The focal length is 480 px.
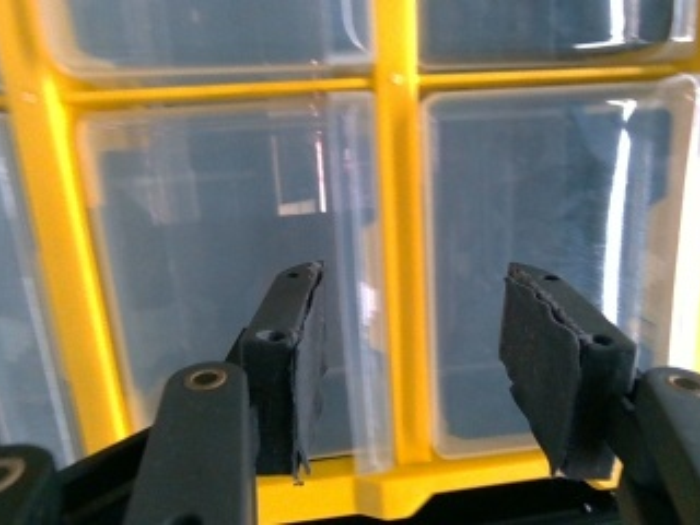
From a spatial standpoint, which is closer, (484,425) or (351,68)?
(351,68)

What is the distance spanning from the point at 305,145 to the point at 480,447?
112 mm

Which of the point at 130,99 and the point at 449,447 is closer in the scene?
the point at 130,99

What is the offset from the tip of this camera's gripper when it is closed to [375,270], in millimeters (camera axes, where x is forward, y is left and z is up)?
(26, 6, 4)

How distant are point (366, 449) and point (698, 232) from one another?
0.398 feet

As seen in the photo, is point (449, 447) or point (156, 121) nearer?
point (156, 121)

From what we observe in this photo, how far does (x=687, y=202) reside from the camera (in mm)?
138

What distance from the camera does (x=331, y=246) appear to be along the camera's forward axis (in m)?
0.139

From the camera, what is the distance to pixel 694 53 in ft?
0.423

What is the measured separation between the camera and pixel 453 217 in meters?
0.140

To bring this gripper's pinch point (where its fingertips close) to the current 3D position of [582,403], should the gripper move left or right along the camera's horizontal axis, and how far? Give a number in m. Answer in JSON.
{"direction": "right", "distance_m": 0.024}

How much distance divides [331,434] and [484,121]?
107 millimetres

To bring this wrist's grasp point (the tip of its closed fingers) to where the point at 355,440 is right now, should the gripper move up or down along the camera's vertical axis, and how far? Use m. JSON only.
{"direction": "down", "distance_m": 0.048}

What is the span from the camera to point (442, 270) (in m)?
0.143

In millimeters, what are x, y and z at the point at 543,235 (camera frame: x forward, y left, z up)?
(145, -60, 8)

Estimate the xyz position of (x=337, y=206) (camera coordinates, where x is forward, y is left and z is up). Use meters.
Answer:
(0.132, 0.003, 0.015)

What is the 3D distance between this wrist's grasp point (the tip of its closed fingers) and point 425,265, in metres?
0.032

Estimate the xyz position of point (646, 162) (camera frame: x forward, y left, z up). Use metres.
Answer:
(0.140, -0.090, 0.030)

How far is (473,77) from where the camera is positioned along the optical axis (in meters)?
0.131

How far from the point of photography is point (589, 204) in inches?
5.65

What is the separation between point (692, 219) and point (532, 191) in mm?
49

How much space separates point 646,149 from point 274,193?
0.111 m

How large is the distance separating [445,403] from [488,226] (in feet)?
0.192

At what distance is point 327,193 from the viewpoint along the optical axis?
0.136 meters

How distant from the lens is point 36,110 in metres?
0.123
